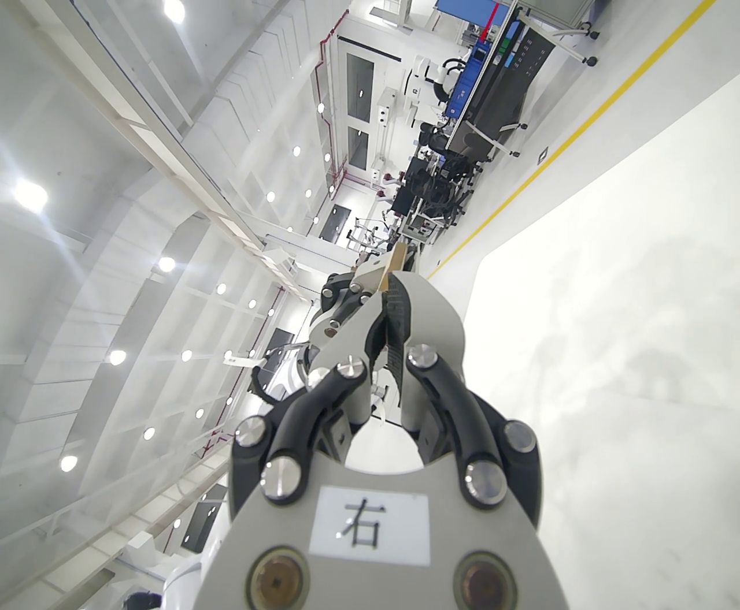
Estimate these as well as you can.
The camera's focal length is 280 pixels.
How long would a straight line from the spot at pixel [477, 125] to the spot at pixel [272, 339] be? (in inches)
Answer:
They're about 254.9 inches apart.
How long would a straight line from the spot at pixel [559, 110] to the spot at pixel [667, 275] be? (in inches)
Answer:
They're about 107.6 inches apart.
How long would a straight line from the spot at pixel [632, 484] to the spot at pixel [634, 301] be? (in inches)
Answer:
They're about 5.8 inches apart.
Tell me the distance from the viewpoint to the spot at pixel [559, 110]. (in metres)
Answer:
It's roughly 2.134 metres from the lens.
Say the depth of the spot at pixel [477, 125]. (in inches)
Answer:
That's 109.1 inches.
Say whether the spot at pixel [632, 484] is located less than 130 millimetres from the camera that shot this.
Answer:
No
